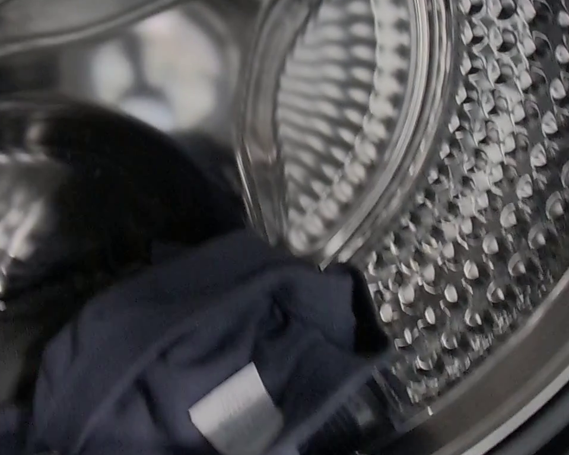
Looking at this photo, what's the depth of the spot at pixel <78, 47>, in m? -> It's 0.13m away.
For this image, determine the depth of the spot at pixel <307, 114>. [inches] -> The depth is 9in.
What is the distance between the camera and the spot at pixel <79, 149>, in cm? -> 16cm, roughly.
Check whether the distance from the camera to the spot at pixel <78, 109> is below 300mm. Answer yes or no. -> yes
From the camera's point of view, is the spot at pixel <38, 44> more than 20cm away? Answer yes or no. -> no
